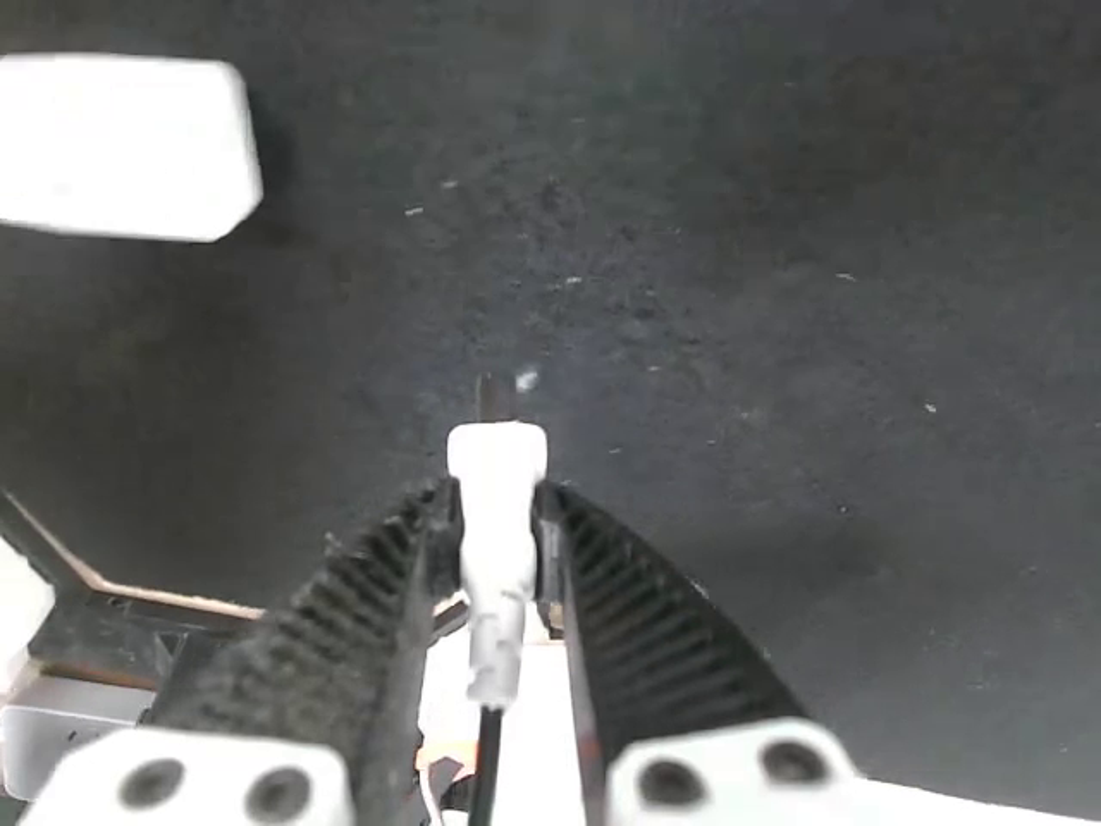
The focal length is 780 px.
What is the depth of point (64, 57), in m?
0.152
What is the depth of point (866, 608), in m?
0.239
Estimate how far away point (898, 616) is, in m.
0.240
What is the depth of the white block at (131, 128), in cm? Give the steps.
Actual span ~ 3.5 cm
Endpoints: (131, 55), (131, 238)
Span in the image = 238 - 55 = 183 px
Distance from the camera = focal length * actual span / span in the image = 780 * 3.5 / 183 = 14.9 cm
